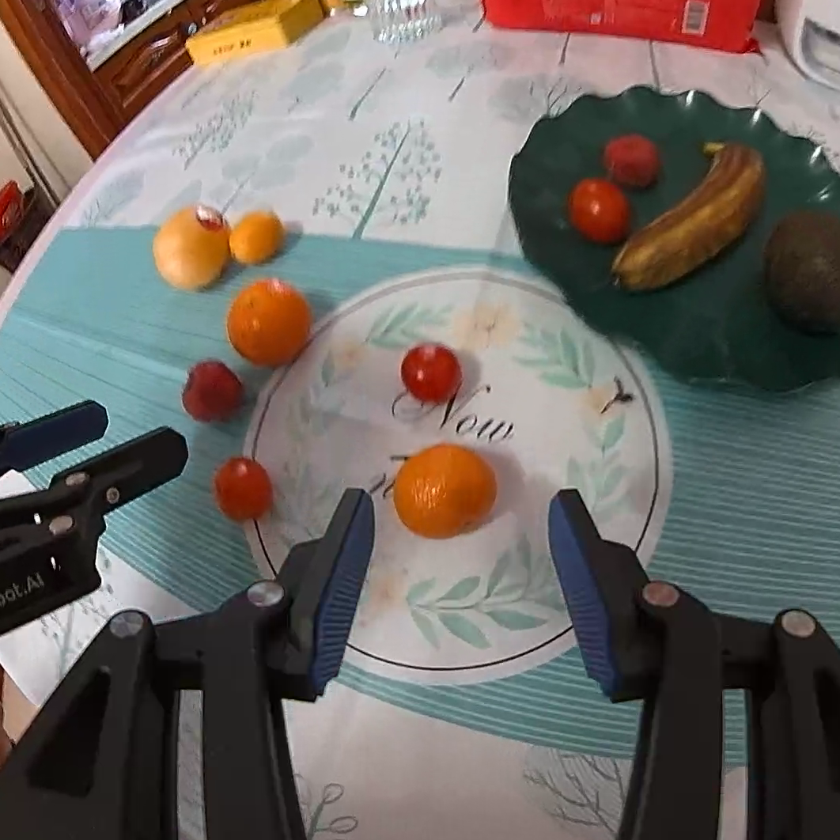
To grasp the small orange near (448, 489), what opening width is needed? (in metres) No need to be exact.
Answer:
Approximately 0.04 m.
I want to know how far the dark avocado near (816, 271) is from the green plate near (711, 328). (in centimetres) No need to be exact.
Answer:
They're about 6 cm apart.
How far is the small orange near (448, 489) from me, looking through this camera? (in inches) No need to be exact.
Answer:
Roughly 7 in.
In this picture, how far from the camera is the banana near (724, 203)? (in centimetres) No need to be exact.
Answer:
That's 21 cm.
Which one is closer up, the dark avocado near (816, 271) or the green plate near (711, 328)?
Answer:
The dark avocado, I think.
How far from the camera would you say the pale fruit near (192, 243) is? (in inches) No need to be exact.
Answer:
10 in.
